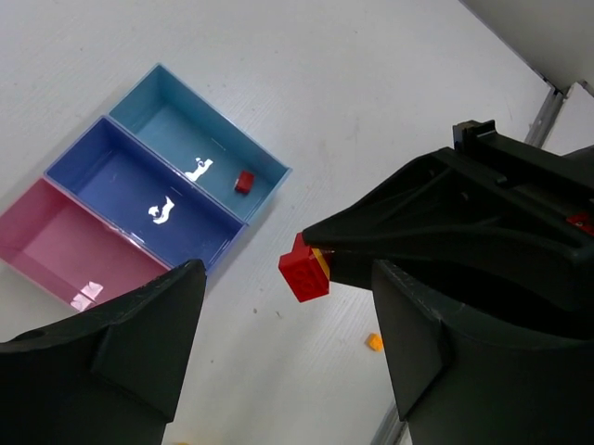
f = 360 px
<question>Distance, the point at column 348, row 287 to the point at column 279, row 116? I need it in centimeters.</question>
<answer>23.0 centimetres</answer>
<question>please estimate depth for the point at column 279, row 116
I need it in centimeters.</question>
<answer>45.3 centimetres</answer>
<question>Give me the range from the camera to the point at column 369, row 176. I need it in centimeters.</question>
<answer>47.9 centimetres</answer>
